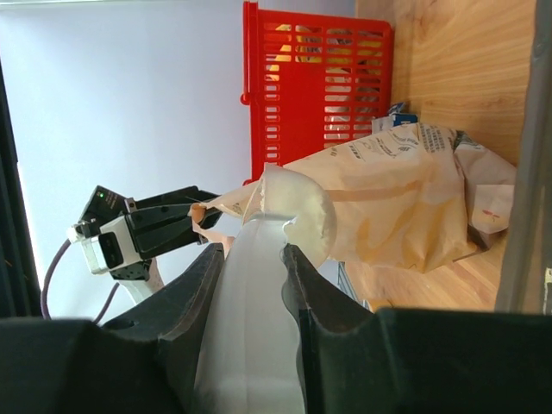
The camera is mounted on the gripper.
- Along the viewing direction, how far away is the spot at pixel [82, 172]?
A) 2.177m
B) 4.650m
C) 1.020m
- C) 1.020m
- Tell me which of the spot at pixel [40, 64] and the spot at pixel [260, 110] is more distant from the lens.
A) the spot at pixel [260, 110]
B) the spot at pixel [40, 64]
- B) the spot at pixel [40, 64]
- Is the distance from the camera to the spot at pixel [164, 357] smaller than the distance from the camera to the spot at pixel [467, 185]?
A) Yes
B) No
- A) Yes
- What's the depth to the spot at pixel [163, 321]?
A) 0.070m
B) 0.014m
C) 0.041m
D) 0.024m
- A) 0.070m
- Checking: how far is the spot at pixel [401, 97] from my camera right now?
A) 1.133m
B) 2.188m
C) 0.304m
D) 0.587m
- D) 0.587m
